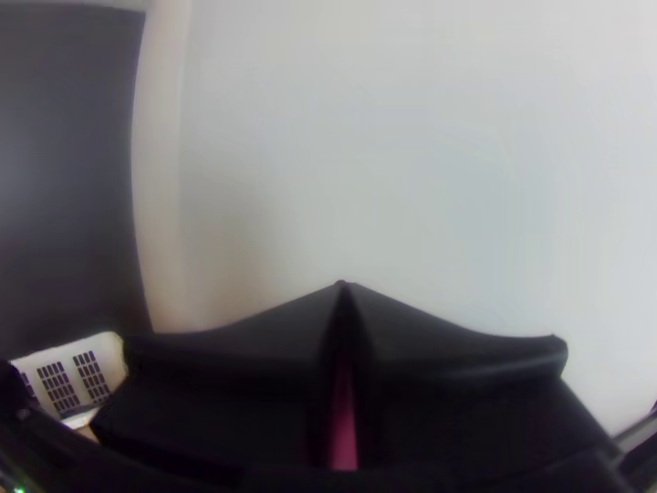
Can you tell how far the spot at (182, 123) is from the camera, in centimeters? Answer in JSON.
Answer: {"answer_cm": 82.7}
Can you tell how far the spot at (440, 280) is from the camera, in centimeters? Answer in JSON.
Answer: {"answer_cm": 46.0}
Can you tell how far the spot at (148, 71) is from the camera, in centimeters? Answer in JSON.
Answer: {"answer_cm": 97.1}
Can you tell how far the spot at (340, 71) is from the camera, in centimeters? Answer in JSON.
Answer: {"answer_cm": 48.1}
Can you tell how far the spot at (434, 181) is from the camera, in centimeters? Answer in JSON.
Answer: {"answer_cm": 43.1}
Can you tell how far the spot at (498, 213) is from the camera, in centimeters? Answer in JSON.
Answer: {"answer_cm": 38.7}
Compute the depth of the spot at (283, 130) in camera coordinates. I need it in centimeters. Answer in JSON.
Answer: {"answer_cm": 58.3}
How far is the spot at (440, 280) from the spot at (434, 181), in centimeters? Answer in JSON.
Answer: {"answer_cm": 15.2}
